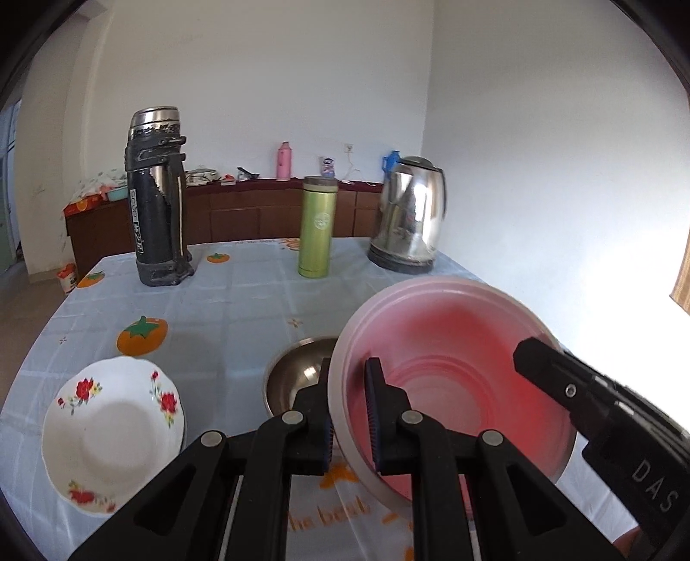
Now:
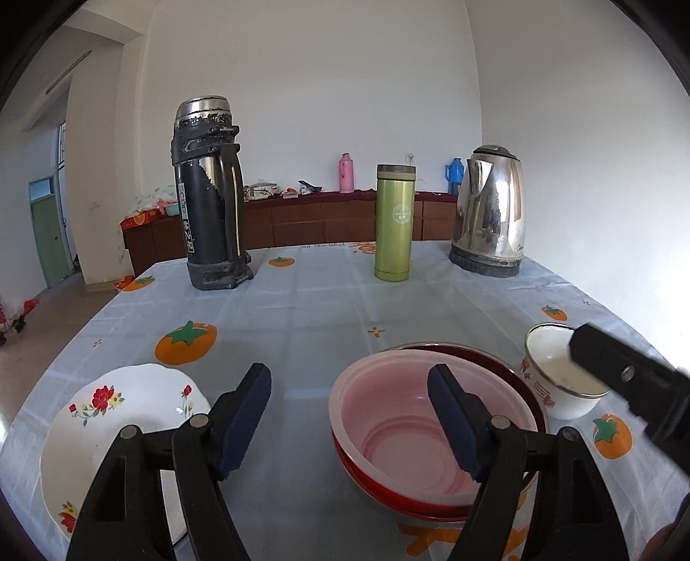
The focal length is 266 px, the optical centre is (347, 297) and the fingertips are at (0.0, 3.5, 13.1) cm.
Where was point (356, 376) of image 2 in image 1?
[278, 360]
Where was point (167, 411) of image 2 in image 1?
[141, 394]
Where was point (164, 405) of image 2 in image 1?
[137, 390]
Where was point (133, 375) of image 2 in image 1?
[109, 367]
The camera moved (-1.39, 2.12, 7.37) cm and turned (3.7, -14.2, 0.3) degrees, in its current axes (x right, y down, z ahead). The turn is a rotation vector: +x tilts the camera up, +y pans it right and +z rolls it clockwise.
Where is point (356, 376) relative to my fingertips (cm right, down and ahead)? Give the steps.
In image 1: (278, 360)
Lens distortion: too large to triangulate
Estimated depth ≈ 14.9 cm
Right of the camera ≈ 0.5 cm
Down from the camera ≈ 4.6 cm
Offset = (right, down, depth) − fingertips = (0.5, 4.6, 14.9) − (0.0, 3.5, 13.1) = (0.5, 1.1, 1.8) cm
Between the fingers? maybe
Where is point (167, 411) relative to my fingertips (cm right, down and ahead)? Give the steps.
In image 1: (141, 394)
Lens distortion: too large to triangulate
Estimated depth ≈ 16.3 cm
Right of the camera ≈ -14.5 cm
Down from the camera ≈ 9.2 cm
Offset = (right, down, depth) − fingertips = (-14.5, 9.2, 16.3) − (0.0, 3.5, 13.1) = (-14.5, 5.7, 3.2) cm
Between the fingers? no
